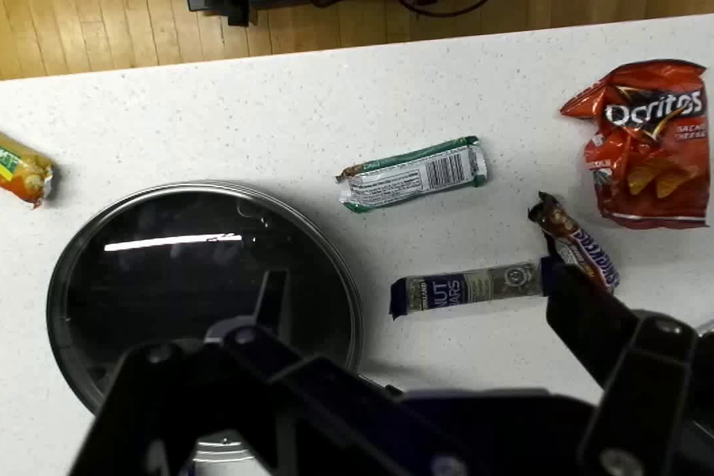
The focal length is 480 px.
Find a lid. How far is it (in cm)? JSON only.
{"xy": [164, 263], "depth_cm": 47.1}
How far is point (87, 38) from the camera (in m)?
1.211
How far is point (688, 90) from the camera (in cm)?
40.4
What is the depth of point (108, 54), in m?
1.224
